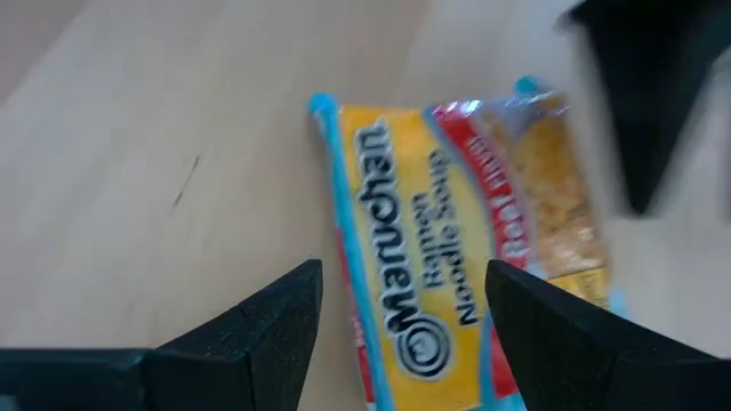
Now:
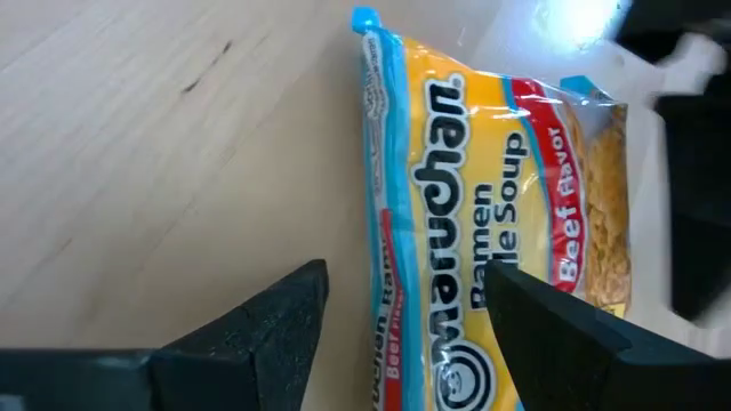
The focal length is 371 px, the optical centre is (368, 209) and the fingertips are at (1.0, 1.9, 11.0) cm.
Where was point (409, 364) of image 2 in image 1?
[368, 336]
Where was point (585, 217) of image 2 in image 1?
[523, 201]
